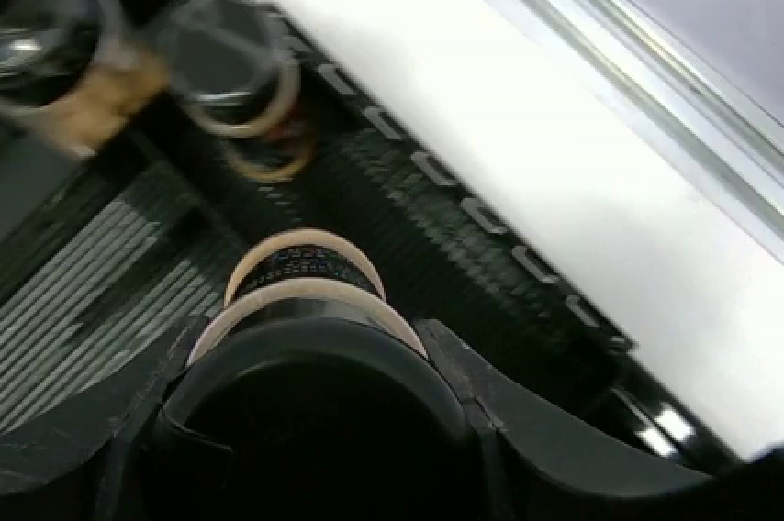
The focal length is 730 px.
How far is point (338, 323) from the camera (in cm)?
9.0
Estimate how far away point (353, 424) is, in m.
0.082
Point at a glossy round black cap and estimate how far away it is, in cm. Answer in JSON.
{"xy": [309, 470], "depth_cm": 8.2}
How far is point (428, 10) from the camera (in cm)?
35.3
